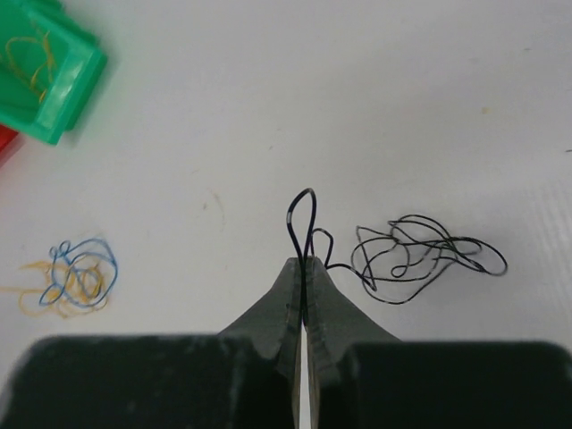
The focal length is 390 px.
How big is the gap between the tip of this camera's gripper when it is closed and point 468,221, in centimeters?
15.2

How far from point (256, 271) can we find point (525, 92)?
23.8 cm

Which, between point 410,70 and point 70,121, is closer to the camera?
point 410,70

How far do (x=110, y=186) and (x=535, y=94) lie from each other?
1.325ft

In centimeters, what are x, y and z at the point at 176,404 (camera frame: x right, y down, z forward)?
(-0.8, 1.5, 3.0)

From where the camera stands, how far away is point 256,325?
82 mm

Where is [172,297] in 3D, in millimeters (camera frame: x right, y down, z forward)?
(-108, 80, 378)

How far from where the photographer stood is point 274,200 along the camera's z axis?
326mm

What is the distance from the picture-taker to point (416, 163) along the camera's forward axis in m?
0.269

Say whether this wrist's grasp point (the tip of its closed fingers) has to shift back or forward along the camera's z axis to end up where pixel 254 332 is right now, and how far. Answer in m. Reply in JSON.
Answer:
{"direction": "back", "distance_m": 0.071}

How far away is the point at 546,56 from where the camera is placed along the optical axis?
0.759 feet

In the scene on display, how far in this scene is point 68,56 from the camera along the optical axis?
1.332 feet

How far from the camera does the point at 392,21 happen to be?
11.15 inches

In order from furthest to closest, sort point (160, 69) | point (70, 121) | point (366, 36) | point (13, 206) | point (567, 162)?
point (13, 206)
point (70, 121)
point (160, 69)
point (366, 36)
point (567, 162)

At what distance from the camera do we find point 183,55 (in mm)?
389

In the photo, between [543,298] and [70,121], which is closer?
[543,298]

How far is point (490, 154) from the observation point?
24.4cm

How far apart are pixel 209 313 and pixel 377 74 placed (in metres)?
0.248

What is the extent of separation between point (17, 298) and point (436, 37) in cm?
56.4

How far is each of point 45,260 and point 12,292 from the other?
82 millimetres

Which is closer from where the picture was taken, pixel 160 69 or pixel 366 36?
pixel 366 36

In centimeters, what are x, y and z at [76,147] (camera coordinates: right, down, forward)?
(-24.6, -7.9, 46.7)

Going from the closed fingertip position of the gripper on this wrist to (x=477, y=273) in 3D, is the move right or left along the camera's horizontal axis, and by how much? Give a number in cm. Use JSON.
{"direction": "right", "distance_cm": 11.8}

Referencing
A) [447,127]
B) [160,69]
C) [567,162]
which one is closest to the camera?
[567,162]

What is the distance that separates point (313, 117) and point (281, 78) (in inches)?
1.91

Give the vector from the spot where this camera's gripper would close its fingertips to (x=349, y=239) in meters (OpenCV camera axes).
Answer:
(0.041, -0.001, 0.142)

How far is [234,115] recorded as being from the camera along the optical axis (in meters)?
0.352
